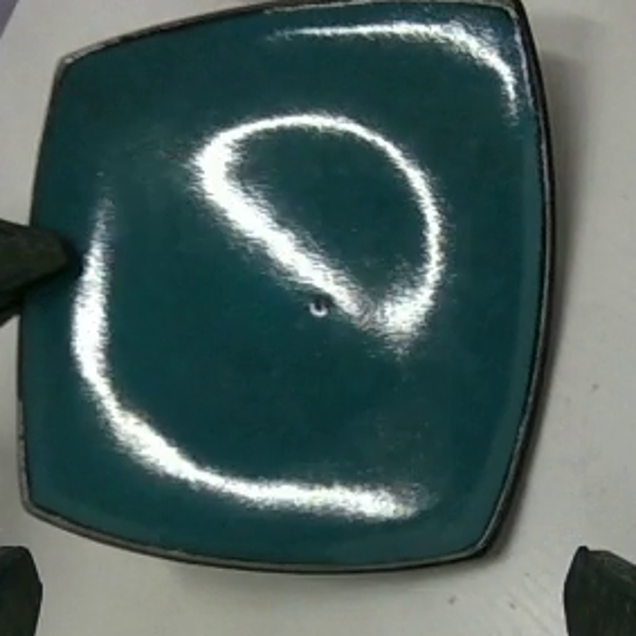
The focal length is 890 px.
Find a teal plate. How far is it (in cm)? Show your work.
Position in the image: (282, 374)
Opposite edges: (286, 5), (286, 569)
Apparent size = 569 - 5 = 564 px
Real size ≈ 18.2 cm
Depth = focal length × real size / apparent size = 890 × 18.2 / 564 = 28.7 cm
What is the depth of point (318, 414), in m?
0.28
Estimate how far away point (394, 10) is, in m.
0.27
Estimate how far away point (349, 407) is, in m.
0.27
